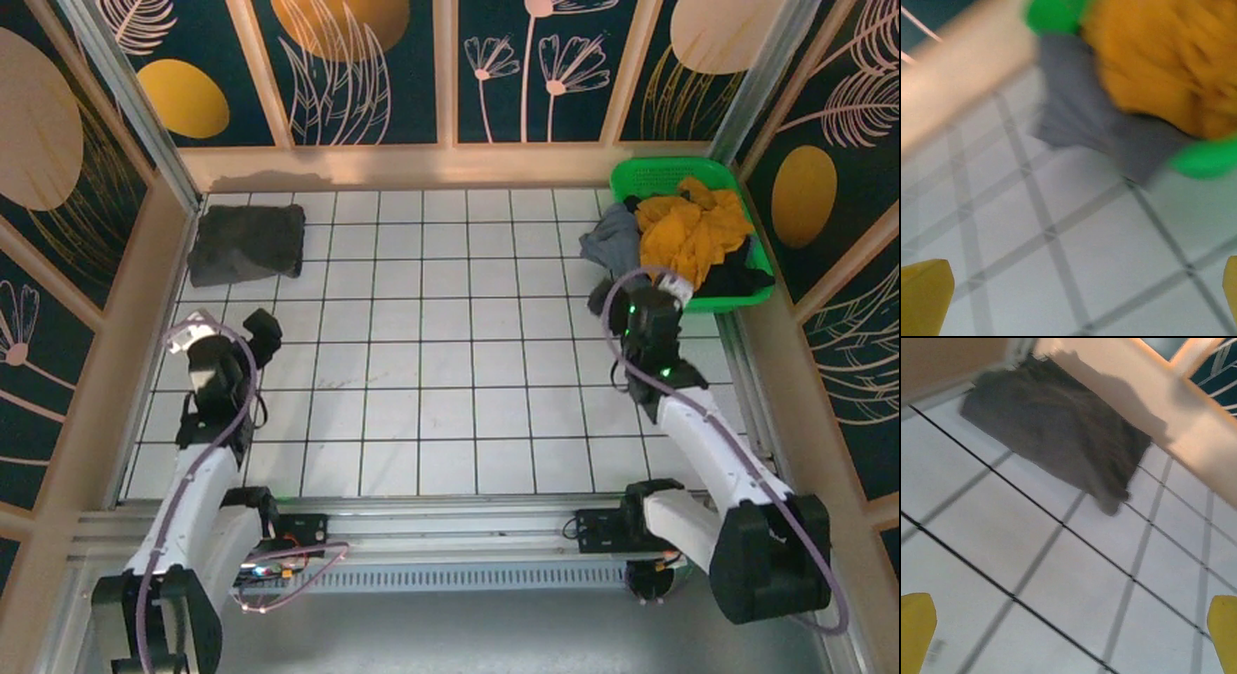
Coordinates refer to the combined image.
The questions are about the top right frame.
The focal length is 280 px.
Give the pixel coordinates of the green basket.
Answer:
(1228, 147)

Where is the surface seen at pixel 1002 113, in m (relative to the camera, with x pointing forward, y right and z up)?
(0.450, -0.107, 0.087)

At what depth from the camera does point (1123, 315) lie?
22.3 centimetres

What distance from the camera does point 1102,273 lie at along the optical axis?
0.249 meters

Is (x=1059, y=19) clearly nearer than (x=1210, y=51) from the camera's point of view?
No

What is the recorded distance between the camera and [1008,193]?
13.94 inches

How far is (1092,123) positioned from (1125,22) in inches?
3.37

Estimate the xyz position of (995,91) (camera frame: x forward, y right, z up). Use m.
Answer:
(0.495, -0.129, 0.134)

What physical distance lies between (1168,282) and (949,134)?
1.403 feet

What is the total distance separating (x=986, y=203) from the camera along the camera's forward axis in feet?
1.191

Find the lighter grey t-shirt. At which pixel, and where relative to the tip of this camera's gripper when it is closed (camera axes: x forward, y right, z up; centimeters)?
(1095, 118), offset (11.5, 1.4, 7.2)

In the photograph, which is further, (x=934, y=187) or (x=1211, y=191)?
(x=934, y=187)

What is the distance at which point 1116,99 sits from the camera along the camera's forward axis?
0.651 feet

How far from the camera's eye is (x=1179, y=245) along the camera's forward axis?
22.9cm

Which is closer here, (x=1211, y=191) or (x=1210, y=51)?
(x=1210, y=51)

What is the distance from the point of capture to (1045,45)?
0.282m

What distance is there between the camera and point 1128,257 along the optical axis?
0.245 m

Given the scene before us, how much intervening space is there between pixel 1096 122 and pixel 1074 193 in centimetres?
11.7

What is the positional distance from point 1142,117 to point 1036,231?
0.586ft
